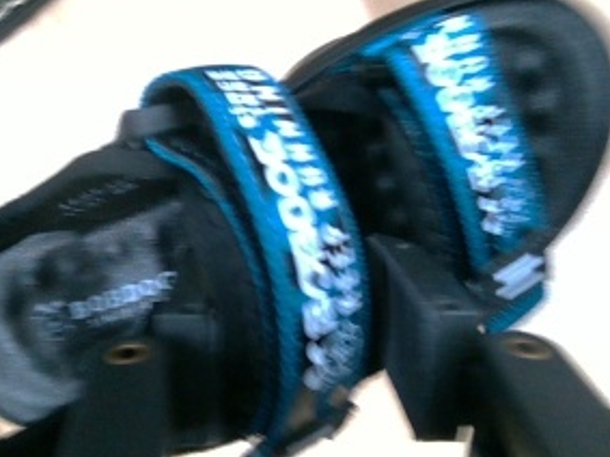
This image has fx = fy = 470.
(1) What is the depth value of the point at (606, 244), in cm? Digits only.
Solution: 16.1
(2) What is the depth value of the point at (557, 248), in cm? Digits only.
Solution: 16.0
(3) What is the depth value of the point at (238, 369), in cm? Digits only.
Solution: 7.9
